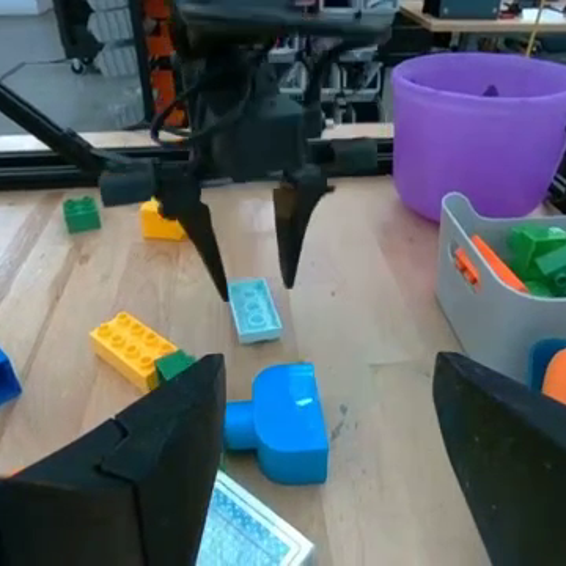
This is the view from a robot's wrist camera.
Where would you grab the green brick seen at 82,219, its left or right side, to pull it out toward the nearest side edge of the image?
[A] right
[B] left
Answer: [B]
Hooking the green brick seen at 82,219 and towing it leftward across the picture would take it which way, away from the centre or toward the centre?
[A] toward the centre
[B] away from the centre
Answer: [B]
